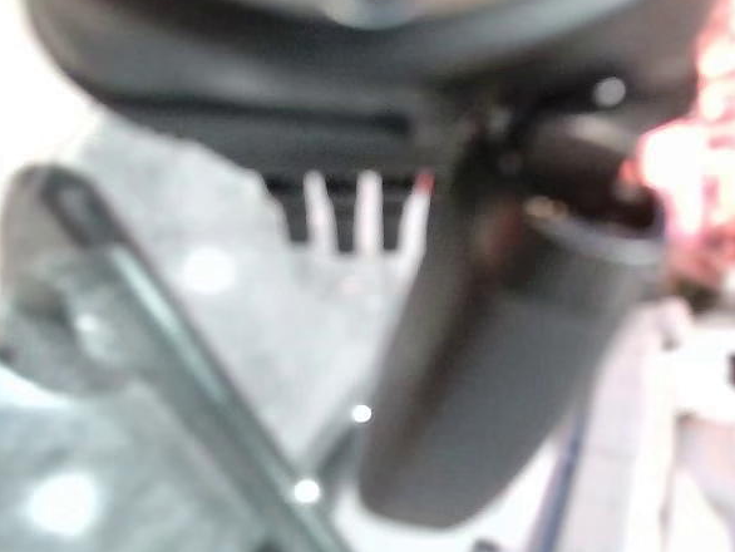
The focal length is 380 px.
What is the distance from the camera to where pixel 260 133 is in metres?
0.068

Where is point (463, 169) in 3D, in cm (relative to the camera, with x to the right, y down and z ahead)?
(1.6, -1.7, 6.2)

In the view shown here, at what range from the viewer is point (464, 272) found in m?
0.057

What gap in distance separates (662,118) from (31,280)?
40.9 cm

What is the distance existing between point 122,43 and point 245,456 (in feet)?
1.098

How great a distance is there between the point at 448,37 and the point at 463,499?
9.3 cm

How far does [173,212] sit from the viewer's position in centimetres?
56.4

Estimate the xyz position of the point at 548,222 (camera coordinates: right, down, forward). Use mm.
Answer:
(24, -7, 50)

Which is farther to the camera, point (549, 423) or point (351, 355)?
point (351, 355)

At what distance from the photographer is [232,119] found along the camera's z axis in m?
0.063

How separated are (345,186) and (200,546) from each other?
24.86 inches

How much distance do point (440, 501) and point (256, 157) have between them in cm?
9.0

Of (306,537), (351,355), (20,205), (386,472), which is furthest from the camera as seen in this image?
(351,355)

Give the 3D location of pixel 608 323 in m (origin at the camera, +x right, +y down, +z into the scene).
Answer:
(0.035, 0.007, 0.054)

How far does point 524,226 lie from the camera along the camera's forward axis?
0.052 m

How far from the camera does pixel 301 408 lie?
2.312 feet

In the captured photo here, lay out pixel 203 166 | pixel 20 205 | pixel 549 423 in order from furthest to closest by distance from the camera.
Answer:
pixel 203 166 > pixel 20 205 > pixel 549 423

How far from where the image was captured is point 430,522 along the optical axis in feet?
0.315

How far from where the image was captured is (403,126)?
0.062 meters

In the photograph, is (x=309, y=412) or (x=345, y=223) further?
(x=309, y=412)

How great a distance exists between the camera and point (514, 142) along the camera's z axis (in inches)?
2.32

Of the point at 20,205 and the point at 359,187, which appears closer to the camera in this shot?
the point at 359,187

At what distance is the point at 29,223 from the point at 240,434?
0.217 m
